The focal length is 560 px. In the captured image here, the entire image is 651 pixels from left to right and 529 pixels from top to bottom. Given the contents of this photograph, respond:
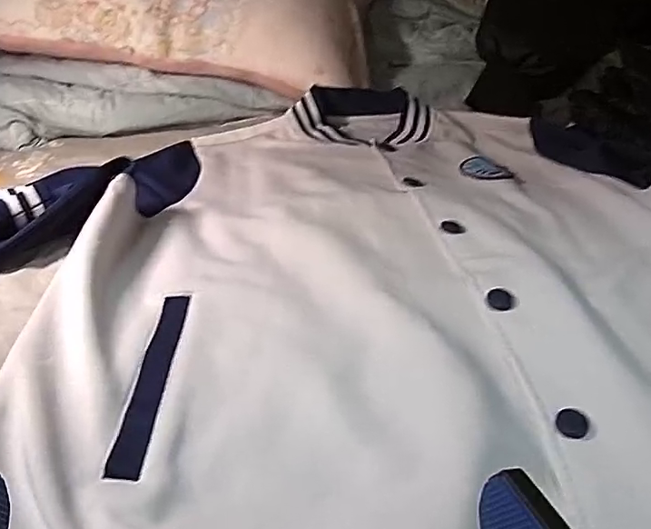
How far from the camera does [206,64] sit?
741 millimetres

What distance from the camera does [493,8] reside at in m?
0.762

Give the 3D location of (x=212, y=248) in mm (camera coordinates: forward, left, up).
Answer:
(415, 85, 12)

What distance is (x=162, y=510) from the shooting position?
0.199 meters

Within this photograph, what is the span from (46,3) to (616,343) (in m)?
0.807

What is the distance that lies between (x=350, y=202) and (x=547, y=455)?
306mm

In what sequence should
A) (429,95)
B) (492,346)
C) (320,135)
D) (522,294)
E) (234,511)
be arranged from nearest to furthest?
(234,511)
(492,346)
(522,294)
(320,135)
(429,95)

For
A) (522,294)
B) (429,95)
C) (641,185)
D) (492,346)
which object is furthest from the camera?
(429,95)

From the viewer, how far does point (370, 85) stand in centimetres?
76.9

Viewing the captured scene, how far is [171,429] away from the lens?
24.1 cm

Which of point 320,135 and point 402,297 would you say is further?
point 320,135

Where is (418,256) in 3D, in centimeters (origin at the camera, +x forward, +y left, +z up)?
(39.5, -6.6, 0.6)

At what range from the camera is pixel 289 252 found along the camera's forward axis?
406 mm

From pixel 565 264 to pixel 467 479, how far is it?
0.786ft

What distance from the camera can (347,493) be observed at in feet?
0.691

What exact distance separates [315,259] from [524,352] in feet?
0.532

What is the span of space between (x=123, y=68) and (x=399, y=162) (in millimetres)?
443

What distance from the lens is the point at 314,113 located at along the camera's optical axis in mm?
693

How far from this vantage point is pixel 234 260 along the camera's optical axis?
397 millimetres

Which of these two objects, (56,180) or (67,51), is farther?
(67,51)

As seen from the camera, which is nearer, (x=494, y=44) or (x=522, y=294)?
(x=522, y=294)

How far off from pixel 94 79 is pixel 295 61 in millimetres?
298

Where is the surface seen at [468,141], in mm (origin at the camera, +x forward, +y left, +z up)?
(658, -178, 150)
